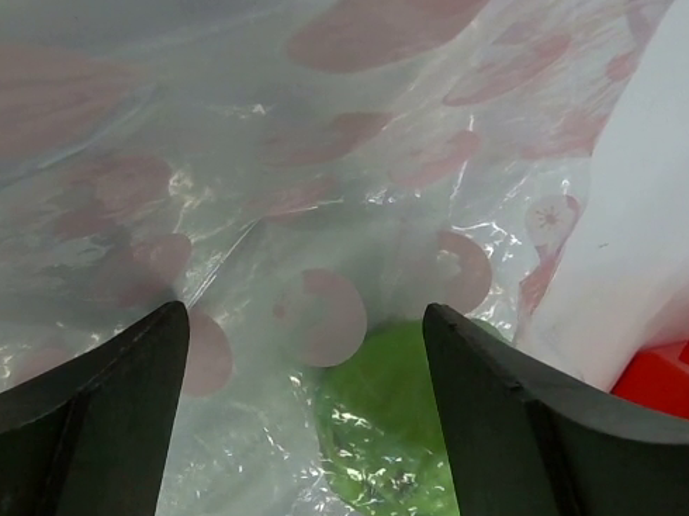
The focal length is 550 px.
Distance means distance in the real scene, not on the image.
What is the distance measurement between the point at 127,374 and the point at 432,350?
0.255 feet

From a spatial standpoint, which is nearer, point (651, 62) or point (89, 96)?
point (89, 96)

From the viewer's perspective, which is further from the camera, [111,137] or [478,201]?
[478,201]

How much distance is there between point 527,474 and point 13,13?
0.12 meters

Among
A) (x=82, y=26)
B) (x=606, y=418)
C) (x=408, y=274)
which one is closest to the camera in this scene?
(x=606, y=418)

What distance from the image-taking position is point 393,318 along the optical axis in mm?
203

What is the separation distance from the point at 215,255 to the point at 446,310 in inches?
2.42

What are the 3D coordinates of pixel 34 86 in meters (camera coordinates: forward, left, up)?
(0.101, 0.059, 0.033)

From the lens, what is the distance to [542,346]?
304mm

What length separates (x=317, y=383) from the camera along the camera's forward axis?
0.641ft

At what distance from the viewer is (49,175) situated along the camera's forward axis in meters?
0.11

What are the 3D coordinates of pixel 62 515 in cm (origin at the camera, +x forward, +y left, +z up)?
(7.3, 3.8, -3.5)

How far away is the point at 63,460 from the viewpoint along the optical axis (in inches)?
2.88

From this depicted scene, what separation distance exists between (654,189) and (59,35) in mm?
282

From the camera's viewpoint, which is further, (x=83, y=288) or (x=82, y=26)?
(x=83, y=288)

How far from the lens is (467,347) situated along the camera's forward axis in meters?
0.11

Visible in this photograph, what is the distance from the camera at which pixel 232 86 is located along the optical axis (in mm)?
123

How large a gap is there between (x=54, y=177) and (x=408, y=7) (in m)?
0.10

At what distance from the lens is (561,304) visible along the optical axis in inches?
11.44

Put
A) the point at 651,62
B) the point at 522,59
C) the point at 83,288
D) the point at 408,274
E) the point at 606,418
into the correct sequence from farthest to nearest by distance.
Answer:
the point at 651,62 → the point at 408,274 → the point at 522,59 → the point at 83,288 → the point at 606,418

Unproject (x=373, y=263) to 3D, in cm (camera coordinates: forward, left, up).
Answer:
(18.2, -0.9, -0.2)

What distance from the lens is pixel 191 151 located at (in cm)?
12.6

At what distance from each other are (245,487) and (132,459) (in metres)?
0.12
